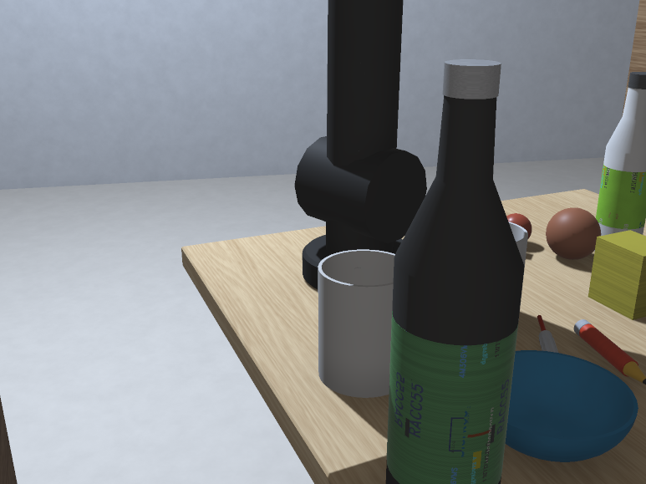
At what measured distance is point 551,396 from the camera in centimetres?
59.5

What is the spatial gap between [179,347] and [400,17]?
1374 millimetres

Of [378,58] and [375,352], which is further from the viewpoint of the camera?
[378,58]

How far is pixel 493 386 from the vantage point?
16.20 inches

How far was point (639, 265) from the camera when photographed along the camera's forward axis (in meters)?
0.729

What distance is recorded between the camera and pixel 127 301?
7.180 feet

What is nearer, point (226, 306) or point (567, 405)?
point (567, 405)

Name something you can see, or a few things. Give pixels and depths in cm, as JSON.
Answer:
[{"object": "bowl", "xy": [567, 407], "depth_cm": 58.5}, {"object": "ball", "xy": [572, 233], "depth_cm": 86.9}, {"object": "bottle", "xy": [629, 162], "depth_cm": 86.7}, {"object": "block", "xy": [625, 273], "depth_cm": 74.7}]

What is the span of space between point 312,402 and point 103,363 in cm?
137.1

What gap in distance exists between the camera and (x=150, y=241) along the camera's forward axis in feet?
8.791

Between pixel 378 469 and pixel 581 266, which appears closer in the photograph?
pixel 378 469

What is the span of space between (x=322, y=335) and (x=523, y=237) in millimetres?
236

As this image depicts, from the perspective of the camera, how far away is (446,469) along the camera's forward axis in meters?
0.427

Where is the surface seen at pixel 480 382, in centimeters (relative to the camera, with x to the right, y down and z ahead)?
(9.1, 8.1, 40.6)

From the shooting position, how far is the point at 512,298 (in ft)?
1.304

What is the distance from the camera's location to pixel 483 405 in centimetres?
41.3

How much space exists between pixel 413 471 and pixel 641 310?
1.401ft

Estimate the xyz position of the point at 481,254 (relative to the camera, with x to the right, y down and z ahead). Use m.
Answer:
(0.087, 0.007, 0.384)
